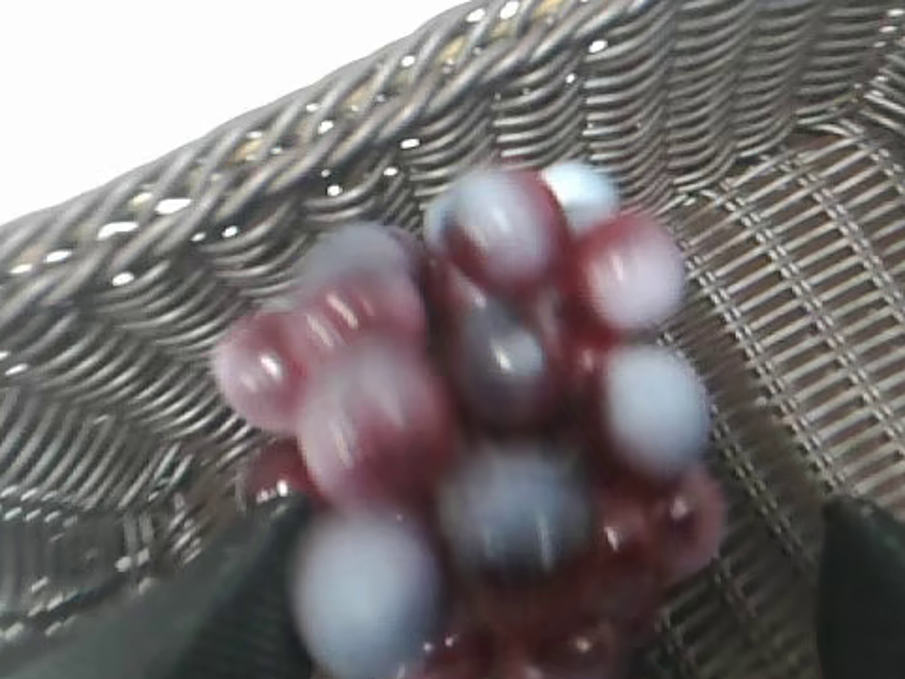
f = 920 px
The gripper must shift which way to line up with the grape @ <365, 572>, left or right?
left
